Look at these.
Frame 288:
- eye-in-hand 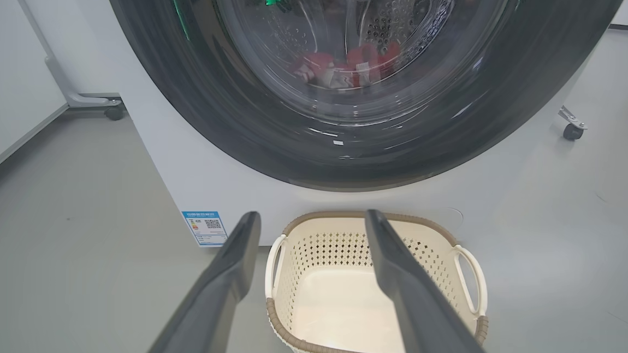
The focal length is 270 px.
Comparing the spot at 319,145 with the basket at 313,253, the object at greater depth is the basket at 313,253.
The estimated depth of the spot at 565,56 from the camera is 25.1 cm.
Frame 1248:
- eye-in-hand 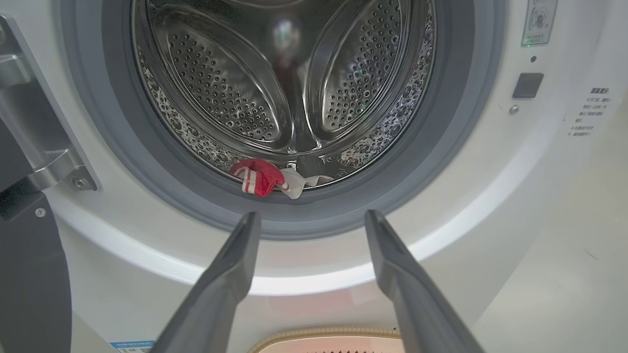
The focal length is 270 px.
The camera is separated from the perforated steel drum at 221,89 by 49.9 cm.
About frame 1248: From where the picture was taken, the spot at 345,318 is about 36.4 cm away.
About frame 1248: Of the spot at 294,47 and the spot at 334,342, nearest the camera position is the spot at 334,342.
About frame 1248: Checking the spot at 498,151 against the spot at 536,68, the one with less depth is the spot at 536,68.
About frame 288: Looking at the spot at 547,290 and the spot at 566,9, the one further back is the spot at 547,290.
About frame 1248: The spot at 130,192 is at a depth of 23.7 cm.
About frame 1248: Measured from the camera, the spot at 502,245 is 31.3 cm away.
